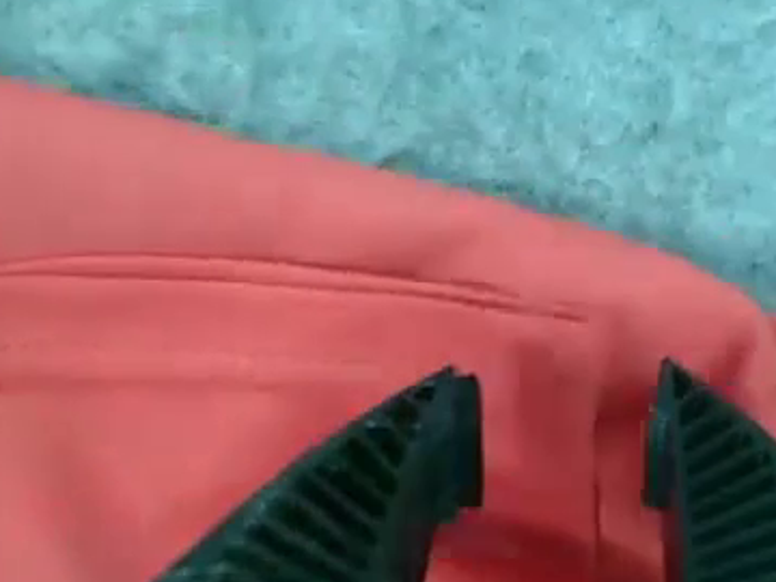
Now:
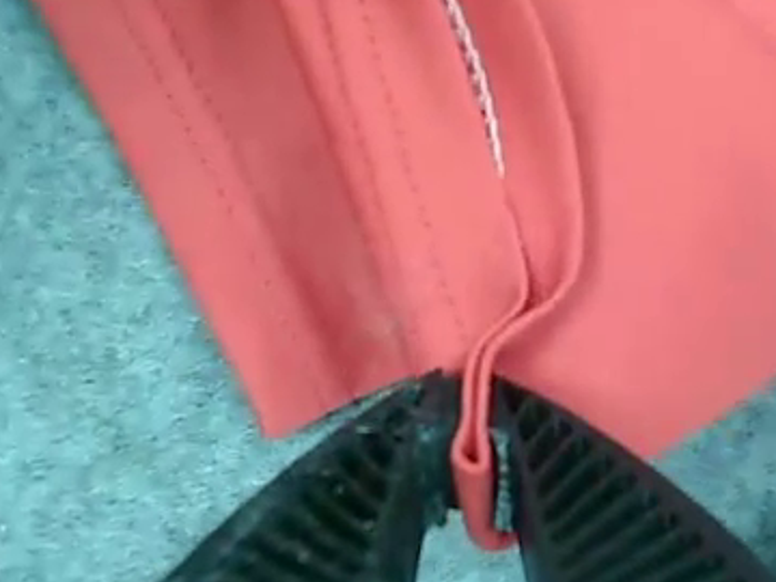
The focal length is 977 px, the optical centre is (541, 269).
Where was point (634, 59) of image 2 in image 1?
out of view
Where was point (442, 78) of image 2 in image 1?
out of view
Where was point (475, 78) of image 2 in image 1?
out of view
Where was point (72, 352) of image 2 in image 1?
out of view
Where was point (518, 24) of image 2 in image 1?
out of view
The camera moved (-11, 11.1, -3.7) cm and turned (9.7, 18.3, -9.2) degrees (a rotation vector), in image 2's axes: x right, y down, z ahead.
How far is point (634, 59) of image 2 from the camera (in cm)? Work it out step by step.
Match in image 1: out of view, so can't triangulate
Depth ≈ 16.3 cm
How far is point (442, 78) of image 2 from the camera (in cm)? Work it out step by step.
Match in image 1: out of view, so can't triangulate
Depth ≈ 15.1 cm
